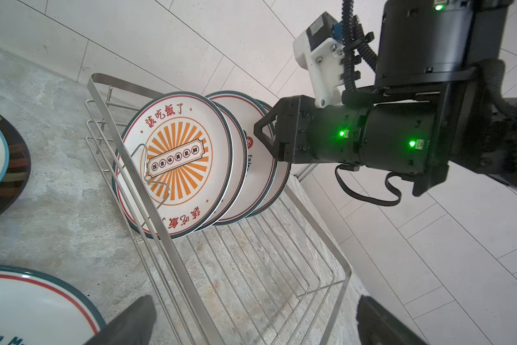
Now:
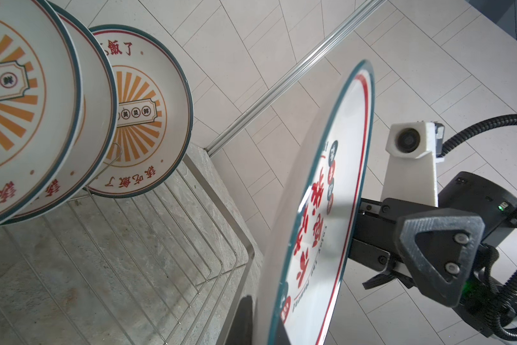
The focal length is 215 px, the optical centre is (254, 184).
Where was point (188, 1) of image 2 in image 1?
[280, 61]
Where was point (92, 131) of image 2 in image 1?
[233, 173]
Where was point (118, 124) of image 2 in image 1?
[239, 165]
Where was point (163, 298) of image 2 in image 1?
[273, 300]
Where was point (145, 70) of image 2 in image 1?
hidden
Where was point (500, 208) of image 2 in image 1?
moved
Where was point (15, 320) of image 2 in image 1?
[191, 293]
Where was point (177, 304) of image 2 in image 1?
[282, 308]
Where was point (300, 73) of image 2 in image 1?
hidden
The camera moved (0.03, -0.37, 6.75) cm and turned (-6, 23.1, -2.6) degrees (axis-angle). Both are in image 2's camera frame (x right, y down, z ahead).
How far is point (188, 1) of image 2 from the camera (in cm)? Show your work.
In image 1: (280, 61)
Lens distortion: small, but non-square pixels can throw off triangulation
Estimated depth: about 46.3 cm
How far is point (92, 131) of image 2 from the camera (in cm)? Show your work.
In image 1: (233, 173)
Lens distortion: small
Without the rotation = (233, 173) rotated by (6, -23.1, 2.6) degrees = (137, 144)
Shift in x = 137 - 92 = 45 px
Pixels from centre = 137 - 254 = -117 px
Depth = (focal length * move right - pixels from centre * move ahead) / shift = (215 * 0.03 - (-117) * 6.75) / 45 = (6.45 - (-789.75)) / 45 = 796.2 / 45 = 17.7 cm
